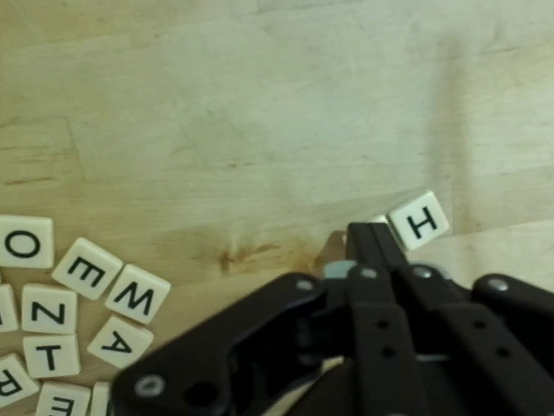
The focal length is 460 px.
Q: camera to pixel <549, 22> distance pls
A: 6.4 in
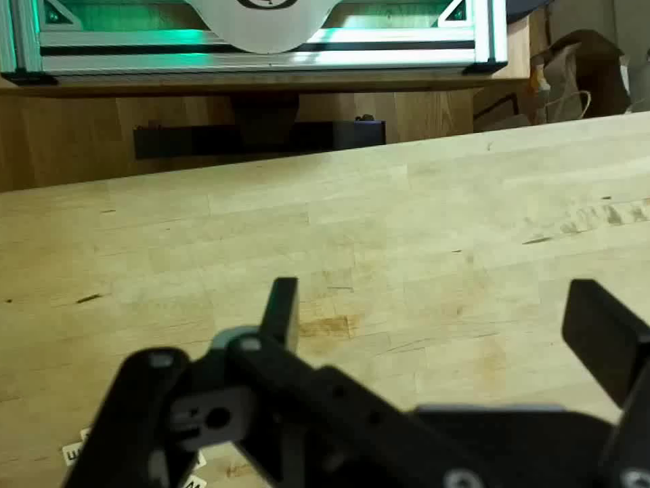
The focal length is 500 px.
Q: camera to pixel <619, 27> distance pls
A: 42.9 in
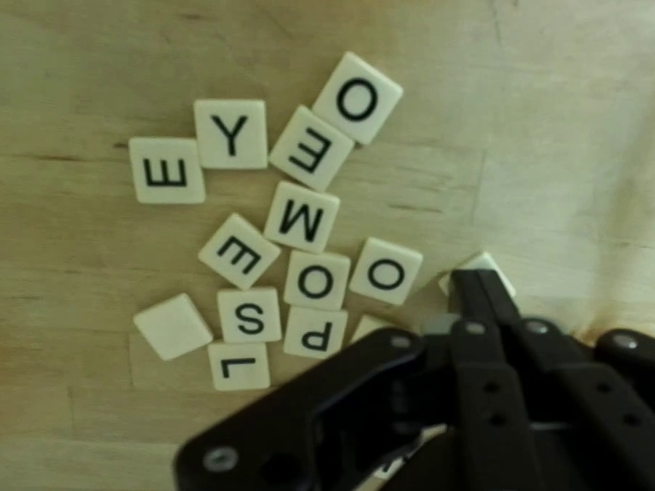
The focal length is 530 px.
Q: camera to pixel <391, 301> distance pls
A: 6.7 in
